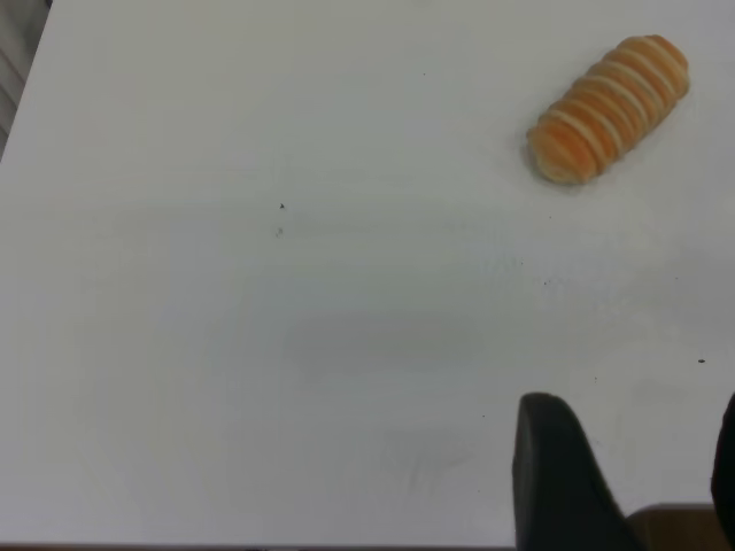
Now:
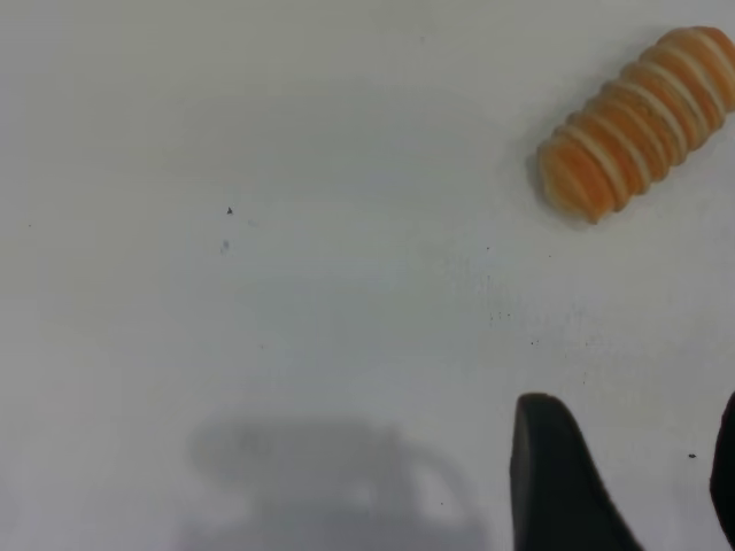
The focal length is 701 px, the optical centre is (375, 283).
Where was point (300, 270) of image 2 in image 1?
[342, 244]
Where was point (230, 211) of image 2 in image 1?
[282, 207]
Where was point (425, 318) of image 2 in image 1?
[451, 272]
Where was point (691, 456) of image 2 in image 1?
[698, 363]
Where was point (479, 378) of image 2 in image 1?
[503, 314]
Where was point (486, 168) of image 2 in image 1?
[488, 157]
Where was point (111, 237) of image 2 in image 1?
[187, 232]
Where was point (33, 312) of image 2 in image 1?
[125, 293]
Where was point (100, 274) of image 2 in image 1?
[179, 260]
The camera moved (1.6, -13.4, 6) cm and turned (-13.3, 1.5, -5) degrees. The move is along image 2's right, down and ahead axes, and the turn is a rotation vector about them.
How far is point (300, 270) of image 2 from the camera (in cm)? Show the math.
In image 1: (342, 244)
Lens distortion: small
With the camera's turn undone = (342, 244) rotated by (13.3, -1.5, 5) degrees = (333, 72)
Parallax in y = 72 - 270 = -198 px
Pixels from centre = 72 - 283 = -211 px
Depth = (focal length × move down - pixels from centre × move ahead) / parallax = (701 × (-13.4) - (-211) × 6) / (-198) = (-9393.4 - (-1266)) / (-198) = -8127.4 / (-198) = 41.0 cm
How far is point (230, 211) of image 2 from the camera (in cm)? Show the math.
In image 1: (282, 207)
Lens distortion: small
With the camera's turn undone = (282, 207) rotated by (13.3, -1.5, 5) degrees = (272, 25)
Parallax in y = 25 - 211 = -186 px
Pixels from centre = 25 - 283 = -258 px
Depth = (focal length × move down - pixels from centre × move ahead) / parallax = (701 × (-13.4) - (-258) × 6) / (-186) = (-9393.4 - (-1548)) / (-186) = -7845.4 / (-186) = 42.2 cm
